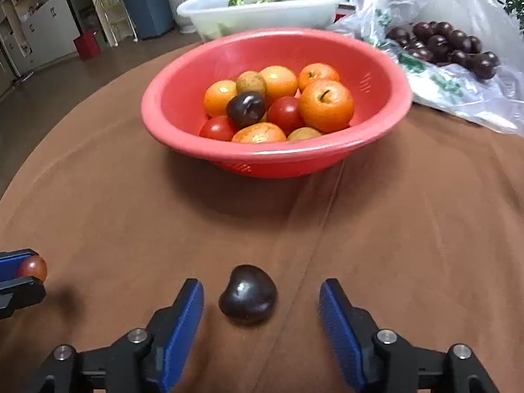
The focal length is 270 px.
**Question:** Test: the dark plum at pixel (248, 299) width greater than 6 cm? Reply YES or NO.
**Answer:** NO

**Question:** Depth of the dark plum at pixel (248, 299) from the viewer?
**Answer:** about 12.2 cm

